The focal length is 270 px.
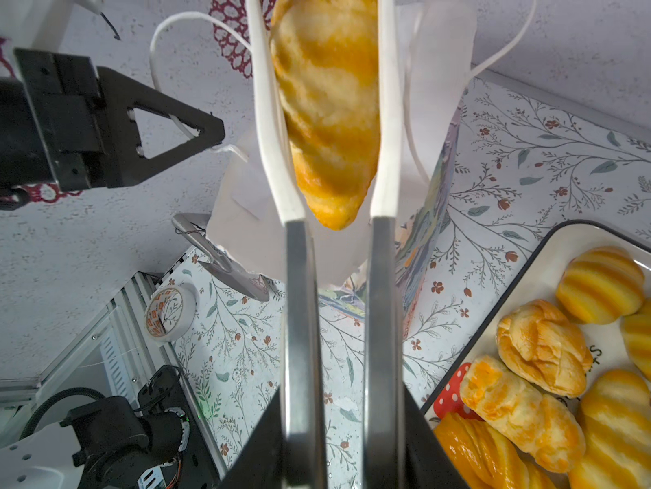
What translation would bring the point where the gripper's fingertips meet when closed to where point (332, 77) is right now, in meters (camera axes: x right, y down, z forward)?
(-0.003, -0.106, 0.004)

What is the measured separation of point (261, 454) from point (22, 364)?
30.72 inches

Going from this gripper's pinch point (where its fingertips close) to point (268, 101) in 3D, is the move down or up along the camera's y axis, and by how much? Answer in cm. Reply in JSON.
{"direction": "up", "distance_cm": 9.1}

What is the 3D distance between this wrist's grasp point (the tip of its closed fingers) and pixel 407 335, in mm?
304

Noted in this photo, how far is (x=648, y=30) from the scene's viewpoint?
0.29 meters

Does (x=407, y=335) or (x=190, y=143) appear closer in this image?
(x=190, y=143)

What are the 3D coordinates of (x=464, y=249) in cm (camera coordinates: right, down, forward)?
(20.1, 0.6, 38.1)

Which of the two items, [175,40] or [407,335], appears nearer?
[407,335]

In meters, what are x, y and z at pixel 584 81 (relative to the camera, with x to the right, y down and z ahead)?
(0.396, -0.232, 0.383)

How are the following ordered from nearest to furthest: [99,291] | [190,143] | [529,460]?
[190,143]
[529,460]
[99,291]

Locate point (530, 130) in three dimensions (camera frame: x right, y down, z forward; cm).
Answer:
(32.2, -16.7, 40.0)

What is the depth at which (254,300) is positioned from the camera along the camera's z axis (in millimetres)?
474

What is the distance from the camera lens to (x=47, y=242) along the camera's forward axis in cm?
47.7

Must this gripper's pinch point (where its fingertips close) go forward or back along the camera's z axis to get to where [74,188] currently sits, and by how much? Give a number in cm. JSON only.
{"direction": "forward", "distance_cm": 6.5}

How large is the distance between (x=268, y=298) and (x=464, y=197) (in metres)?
0.35

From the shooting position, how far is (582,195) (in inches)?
13.62

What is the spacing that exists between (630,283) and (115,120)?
475mm

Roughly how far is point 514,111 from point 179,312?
65.4 centimetres

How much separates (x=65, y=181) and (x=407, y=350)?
1.204ft

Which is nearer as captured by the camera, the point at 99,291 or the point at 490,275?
the point at 490,275

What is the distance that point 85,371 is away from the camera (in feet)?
1.85

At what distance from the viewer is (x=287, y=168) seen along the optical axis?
82mm

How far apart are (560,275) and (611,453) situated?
170 mm

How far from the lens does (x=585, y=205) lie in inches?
13.44

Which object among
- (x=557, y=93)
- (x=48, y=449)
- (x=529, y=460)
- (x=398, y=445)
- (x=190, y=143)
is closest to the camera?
(x=398, y=445)

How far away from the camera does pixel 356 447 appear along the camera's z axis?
0.35 meters

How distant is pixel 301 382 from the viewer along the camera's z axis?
0.07 m
